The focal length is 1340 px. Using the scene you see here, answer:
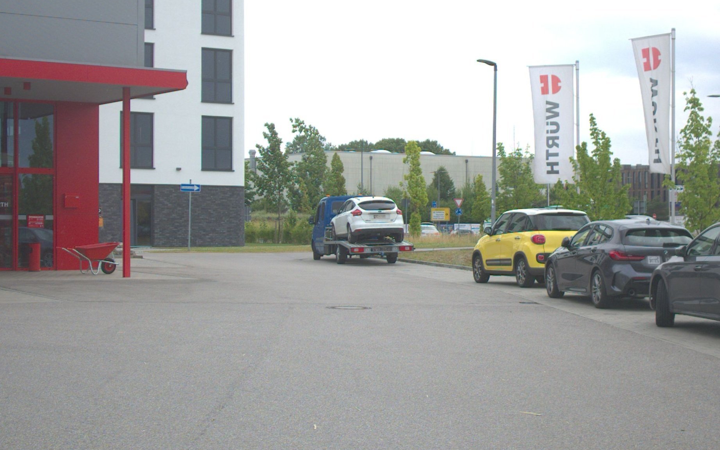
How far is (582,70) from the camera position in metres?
44.2

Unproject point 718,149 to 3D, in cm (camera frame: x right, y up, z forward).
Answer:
(908, 189, 3401)

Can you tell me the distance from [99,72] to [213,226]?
117 feet

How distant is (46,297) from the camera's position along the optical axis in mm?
21923

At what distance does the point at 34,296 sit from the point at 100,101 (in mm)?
10653

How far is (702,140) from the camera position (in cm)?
3426

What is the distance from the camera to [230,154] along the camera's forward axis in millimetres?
63467

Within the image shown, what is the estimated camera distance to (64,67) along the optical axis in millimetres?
26911

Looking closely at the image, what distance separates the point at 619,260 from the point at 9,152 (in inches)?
630

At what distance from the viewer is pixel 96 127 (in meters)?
32.2

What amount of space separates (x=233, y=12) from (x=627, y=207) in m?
29.2

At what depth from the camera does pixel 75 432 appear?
9.05 meters

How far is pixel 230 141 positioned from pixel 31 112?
3218 cm

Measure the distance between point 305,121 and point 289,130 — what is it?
19.9 ft

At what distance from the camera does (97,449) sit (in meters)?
8.41

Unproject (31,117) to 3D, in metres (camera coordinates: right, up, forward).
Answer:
(-7.70, 2.52, 31.47)

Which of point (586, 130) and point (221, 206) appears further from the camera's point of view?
point (221, 206)

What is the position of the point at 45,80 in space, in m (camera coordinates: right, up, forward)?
(-6.46, 2.95, 27.53)

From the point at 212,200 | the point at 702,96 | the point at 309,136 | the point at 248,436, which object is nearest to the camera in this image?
the point at 248,436

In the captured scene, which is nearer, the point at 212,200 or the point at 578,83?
the point at 578,83

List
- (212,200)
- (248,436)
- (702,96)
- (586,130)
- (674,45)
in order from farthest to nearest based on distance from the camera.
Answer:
(212,200) > (586,130) > (674,45) > (702,96) > (248,436)

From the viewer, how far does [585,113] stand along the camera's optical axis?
145 feet

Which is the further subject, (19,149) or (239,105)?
(239,105)
